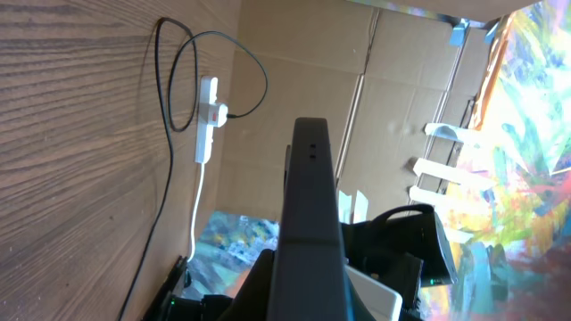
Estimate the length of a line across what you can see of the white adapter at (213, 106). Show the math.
Real size ~ 20.4 cm
Edges: (210, 157), (215, 76)
Apparent size = sqrt((215 - 210)**2 + (157 - 76)**2) = 81 px
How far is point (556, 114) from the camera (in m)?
1.04
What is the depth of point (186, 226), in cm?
73.2
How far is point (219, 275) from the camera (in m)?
1.20
